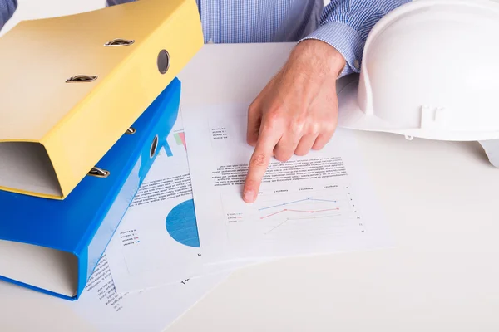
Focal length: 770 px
[INFO] the binder spine at <134, 178> vs the shirt cuff at <342, 43> closest: The binder spine.
[INFO] farther from viewpoint the point at <142, 51> vs the point at <373, 147>: The point at <373, 147>.
[INFO] viewer distance to the point at <373, 275>: 0.74 meters.
